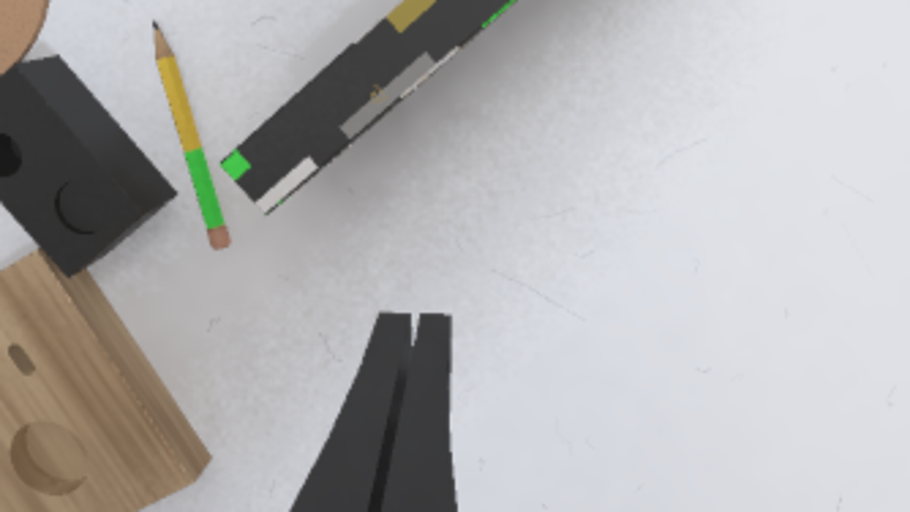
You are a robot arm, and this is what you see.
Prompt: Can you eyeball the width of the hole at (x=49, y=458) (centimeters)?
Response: 3.2

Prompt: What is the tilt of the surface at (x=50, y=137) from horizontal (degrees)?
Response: 1

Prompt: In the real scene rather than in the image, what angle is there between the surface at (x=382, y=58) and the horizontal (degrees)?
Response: 0

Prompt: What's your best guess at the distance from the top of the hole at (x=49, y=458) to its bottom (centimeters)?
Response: 1.1

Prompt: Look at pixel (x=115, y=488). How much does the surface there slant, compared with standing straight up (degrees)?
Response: 90

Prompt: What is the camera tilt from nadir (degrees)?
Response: 20

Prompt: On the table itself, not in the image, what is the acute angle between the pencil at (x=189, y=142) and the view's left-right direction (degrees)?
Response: 76

